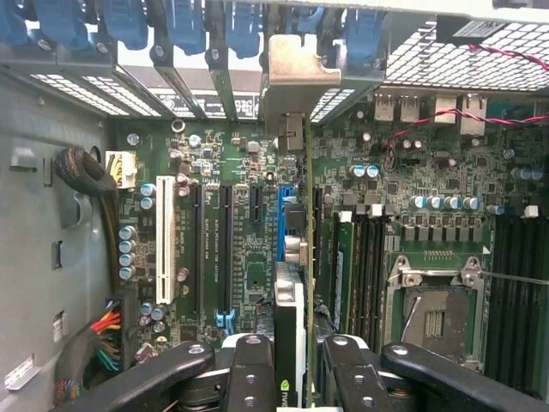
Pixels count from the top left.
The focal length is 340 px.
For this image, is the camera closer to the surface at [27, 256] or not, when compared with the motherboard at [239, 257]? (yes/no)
yes

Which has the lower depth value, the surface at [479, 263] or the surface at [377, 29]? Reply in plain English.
Of the two, the surface at [479, 263] and the surface at [377, 29], the one nearest the camera is the surface at [377, 29].

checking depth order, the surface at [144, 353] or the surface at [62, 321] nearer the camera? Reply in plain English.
Between the surface at [144, 353] and the surface at [62, 321], the one that comes first in depth is the surface at [62, 321].

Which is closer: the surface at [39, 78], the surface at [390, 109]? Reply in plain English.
Of the surface at [39, 78] and the surface at [390, 109], the camera is closer to the surface at [39, 78].

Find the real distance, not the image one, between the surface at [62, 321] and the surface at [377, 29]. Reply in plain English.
The 3D distance between the surface at [62, 321] and the surface at [377, 29] comes to 8.0 in.

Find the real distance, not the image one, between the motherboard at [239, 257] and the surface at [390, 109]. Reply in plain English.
The real-world distance between the motherboard at [239, 257] and the surface at [390, 109] is approximately 5.7 in.

